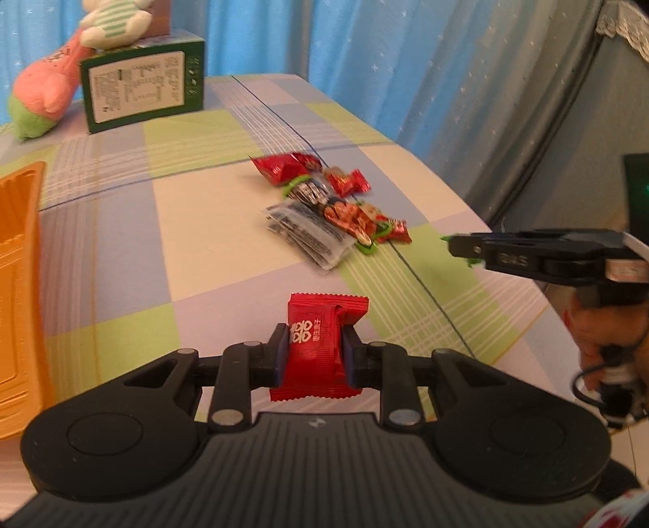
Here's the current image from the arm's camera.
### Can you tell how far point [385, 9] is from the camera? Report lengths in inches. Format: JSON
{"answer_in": 23.6}

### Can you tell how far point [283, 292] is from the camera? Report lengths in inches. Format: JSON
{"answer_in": 9.8}

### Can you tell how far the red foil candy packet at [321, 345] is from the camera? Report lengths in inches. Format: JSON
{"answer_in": 5.5}

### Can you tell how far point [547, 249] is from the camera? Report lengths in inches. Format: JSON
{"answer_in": 5.4}

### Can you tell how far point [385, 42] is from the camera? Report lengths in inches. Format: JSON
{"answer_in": 26.4}

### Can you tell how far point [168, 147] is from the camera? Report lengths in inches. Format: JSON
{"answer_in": 14.1}

